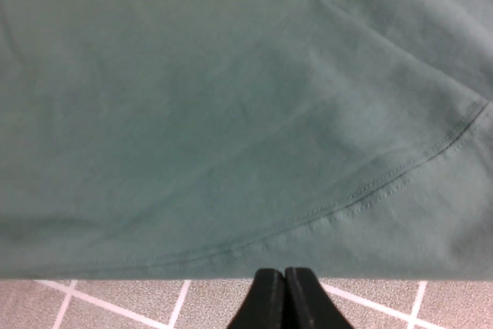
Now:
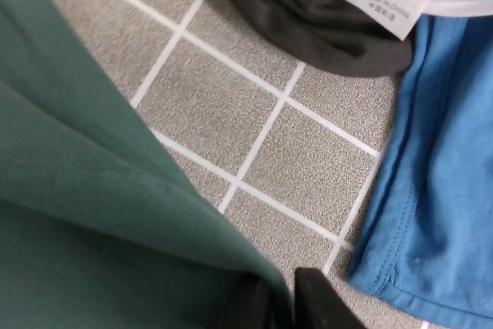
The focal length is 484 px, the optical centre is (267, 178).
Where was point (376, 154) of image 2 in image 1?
out of view
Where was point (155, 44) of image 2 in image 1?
out of view
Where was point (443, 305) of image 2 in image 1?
out of view
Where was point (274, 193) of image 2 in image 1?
out of view
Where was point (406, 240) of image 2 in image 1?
out of view
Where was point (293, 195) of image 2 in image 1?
out of view
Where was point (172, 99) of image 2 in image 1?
out of view
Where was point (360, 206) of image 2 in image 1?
out of view
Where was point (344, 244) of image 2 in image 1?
out of view
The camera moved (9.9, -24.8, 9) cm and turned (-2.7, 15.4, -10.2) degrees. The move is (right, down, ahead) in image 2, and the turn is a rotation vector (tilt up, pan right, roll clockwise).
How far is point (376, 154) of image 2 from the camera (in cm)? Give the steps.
In image 1: out of view, so can't triangulate
Depth ≈ 21.3 cm
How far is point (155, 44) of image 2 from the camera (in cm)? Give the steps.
In image 1: out of view, so can't triangulate
Depth ≈ 19.7 cm
